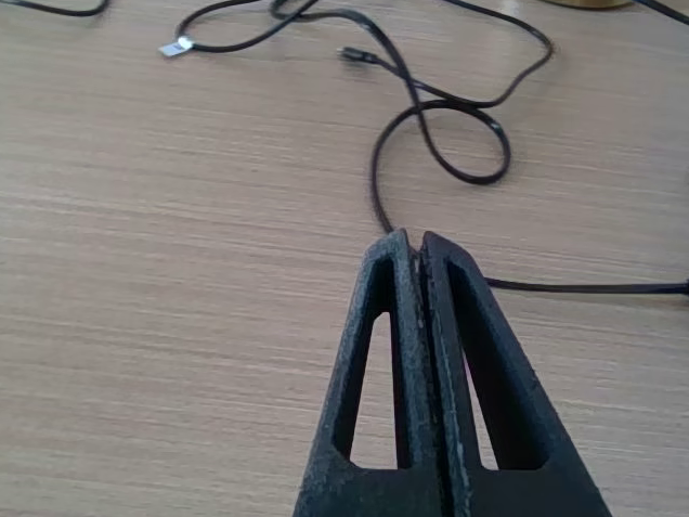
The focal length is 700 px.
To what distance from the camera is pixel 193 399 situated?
0.26 meters

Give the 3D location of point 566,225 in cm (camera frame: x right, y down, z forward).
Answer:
(10.7, -1.6, 33.7)

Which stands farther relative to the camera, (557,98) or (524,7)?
(524,7)

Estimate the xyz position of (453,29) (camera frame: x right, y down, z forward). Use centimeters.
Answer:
(6.9, -14.4, 44.3)

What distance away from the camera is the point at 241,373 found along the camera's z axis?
269 mm

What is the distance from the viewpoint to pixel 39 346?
27.1 centimetres

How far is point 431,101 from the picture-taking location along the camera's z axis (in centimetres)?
38.8

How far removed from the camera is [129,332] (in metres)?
0.28

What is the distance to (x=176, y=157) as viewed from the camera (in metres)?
0.35

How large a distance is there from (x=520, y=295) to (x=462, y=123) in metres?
0.12

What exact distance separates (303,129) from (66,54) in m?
0.14

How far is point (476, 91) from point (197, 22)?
0.17 m

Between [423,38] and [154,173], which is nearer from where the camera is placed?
[154,173]

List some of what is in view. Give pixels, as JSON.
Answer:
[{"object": "thin black cords", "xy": [419, 92]}]

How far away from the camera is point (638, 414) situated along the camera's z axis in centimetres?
27.2

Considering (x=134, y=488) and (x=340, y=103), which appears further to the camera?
(x=340, y=103)

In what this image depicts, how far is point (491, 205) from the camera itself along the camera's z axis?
0.34 metres

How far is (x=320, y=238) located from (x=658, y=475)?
0.17 m
